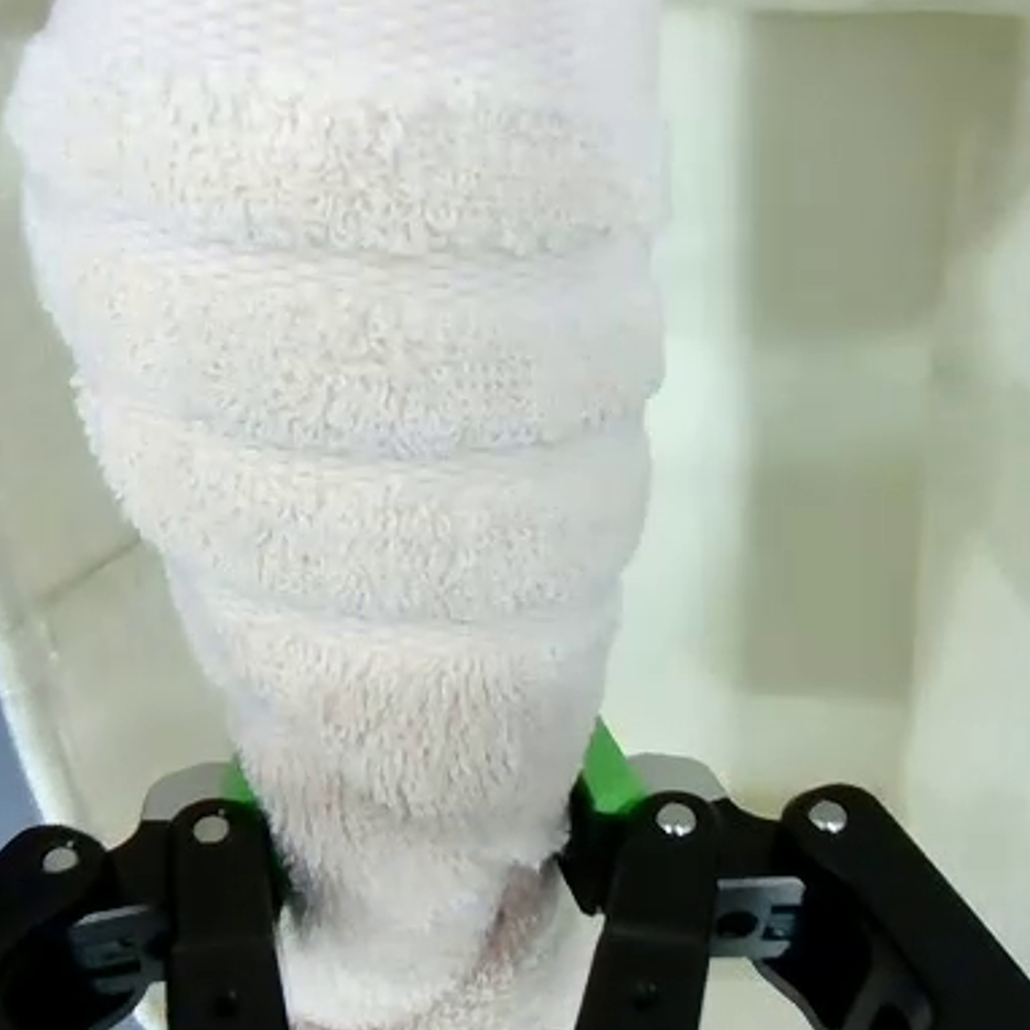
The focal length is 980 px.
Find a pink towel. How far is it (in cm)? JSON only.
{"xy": [354, 395], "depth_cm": 8.7}
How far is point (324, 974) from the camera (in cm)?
11.6
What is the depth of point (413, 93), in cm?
7.6
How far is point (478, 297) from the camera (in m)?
0.084
